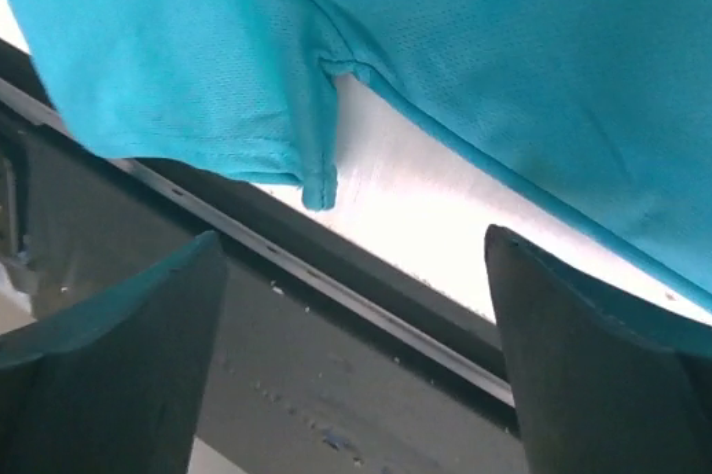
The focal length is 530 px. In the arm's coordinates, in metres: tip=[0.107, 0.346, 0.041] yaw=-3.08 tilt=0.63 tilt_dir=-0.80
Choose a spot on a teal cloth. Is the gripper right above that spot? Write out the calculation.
Teal cloth: pixel (573, 7)
Where the gripper would land: (403, 192)
Error right in the image ≈ 0.045 m
Error up in the image ≈ 0.061 m
Image right, in the arm's axes = (cos(yaw), sin(yaw)) = (cos(-3.08), sin(-3.08)) = (-0.998, -0.062)
Image up, in the arm's axes = (-sin(yaw), cos(yaw)) = (0.062, -0.998)
Move = error right × image right + error up × image up = 0.045 × (-0.998, -0.062) + 0.061 × (0.062, -0.998) = (-0.041, -0.064) m
New position = tip + move = (0.107, 0.346) + (-0.041, -0.064) = (0.066, 0.282) m
Length of the move = √((-0.041)² + (-0.064)²) = 0.076 m
Lined up (within 0.02 m)? 0.076 ≥ 0.02, so no
